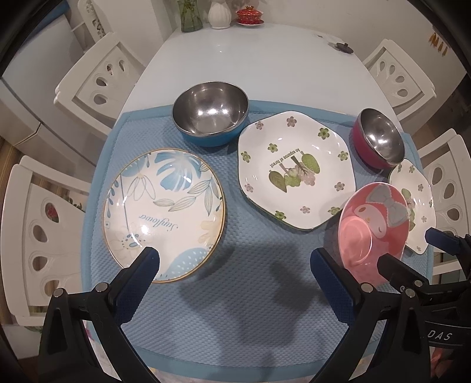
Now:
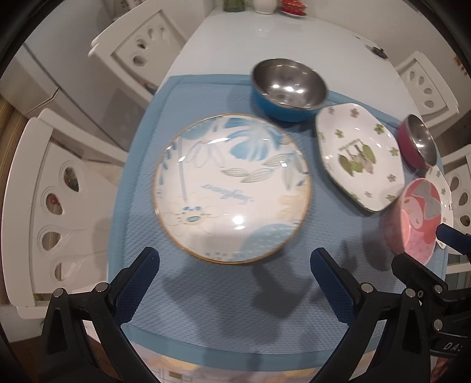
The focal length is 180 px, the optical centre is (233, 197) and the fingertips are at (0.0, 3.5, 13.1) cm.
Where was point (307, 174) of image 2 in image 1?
[221, 199]
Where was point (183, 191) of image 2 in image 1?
[125, 222]
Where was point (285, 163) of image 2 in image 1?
[206, 190]
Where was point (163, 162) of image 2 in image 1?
[109, 198]
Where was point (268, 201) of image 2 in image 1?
[190, 227]
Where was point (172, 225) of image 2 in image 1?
[118, 250]
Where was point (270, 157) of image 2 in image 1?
[193, 185]
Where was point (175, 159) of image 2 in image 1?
[118, 195]
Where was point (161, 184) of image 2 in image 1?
[109, 217]
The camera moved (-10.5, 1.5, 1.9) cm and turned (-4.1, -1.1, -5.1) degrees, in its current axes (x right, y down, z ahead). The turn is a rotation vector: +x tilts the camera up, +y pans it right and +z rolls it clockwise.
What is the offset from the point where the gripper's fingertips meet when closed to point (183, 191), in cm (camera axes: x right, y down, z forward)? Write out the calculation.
Same point in image 1: (125, 222)
Lens distortion: too large to triangulate
Estimated depth ~ 24.0 cm
Right of the camera ~ -6.8 cm
Down from the camera ~ -0.7 cm
From the fingertips = (right, down, depth) - fingertips = (-6.8, -0.7, 24.0) - (0.0, 3.5, 13.1) = (-6.8, -4.2, 10.9) cm
Would the fingertips close on that exact spot? no
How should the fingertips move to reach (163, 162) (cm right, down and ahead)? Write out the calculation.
Same point in image 1: (109, 198)
Lens distortion: too large to triangulate
Estimated depth ~ 23.6 cm
Right of the camera ~ -9.7 cm
Down from the camera ~ -4.9 cm
From the fingertips = (right, down, depth) - fingertips = (-9.7, -4.9, 23.6) - (0.0, 3.5, 13.1) = (-9.7, -8.4, 10.5) cm
Would the fingertips close on that exact spot? no
